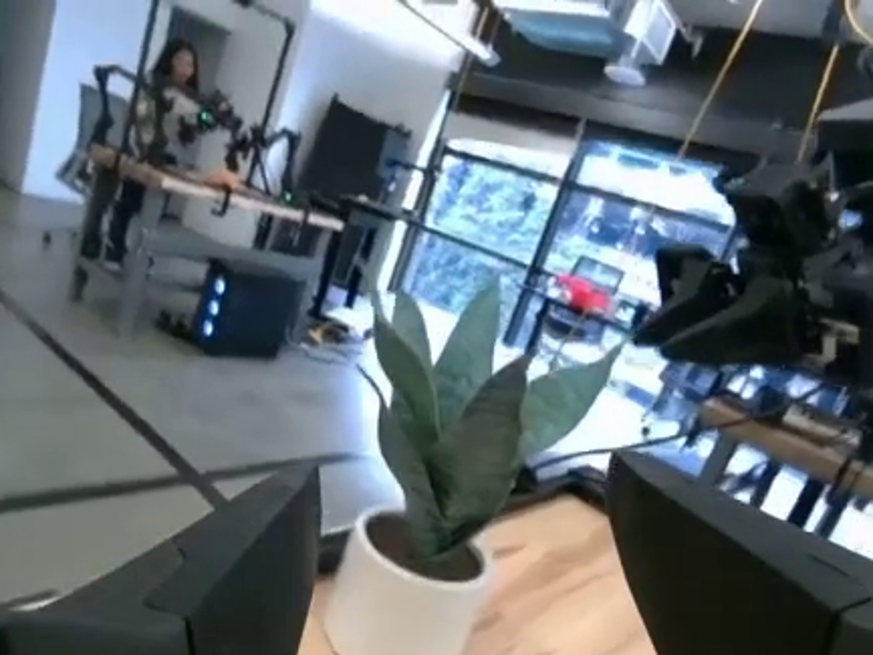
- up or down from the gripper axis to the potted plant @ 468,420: down
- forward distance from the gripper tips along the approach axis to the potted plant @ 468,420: 207 millimetres
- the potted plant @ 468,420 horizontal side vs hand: right
